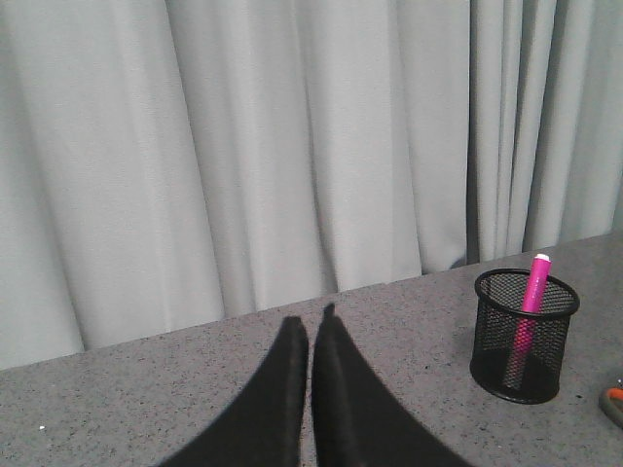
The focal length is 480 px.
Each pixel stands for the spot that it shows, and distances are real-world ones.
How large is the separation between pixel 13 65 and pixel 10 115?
0.05 m

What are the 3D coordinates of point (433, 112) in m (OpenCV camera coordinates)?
(0.164, -0.137, 0.648)

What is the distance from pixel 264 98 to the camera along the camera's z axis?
1.681ft

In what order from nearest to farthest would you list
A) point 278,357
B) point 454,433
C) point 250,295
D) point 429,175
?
point 278,357, point 454,433, point 250,295, point 429,175

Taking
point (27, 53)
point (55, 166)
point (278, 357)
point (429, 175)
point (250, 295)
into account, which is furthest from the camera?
point (429, 175)

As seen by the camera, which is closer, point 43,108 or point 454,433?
point 454,433

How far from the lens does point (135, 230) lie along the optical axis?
53.8cm

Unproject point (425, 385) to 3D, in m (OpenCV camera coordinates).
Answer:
(0.111, 0.167, 0.469)

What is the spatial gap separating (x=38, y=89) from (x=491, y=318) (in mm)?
485

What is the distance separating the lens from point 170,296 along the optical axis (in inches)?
21.51

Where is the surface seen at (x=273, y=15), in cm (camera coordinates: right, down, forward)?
(-4.1, -20.8, 50.4)

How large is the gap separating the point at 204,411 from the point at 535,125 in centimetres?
59.2

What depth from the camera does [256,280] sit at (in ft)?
1.97

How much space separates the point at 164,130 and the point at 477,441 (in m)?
0.40

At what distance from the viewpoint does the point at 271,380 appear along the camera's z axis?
0.08 meters

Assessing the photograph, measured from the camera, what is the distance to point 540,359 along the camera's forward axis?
1.400 feet

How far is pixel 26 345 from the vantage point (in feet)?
1.68

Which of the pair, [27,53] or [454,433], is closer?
[454,433]

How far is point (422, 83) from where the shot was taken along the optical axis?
631 mm

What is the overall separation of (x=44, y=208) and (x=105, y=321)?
153mm

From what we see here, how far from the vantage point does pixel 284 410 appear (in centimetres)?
7.3

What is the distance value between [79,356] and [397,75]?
18.59 inches

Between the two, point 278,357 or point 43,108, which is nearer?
point 278,357
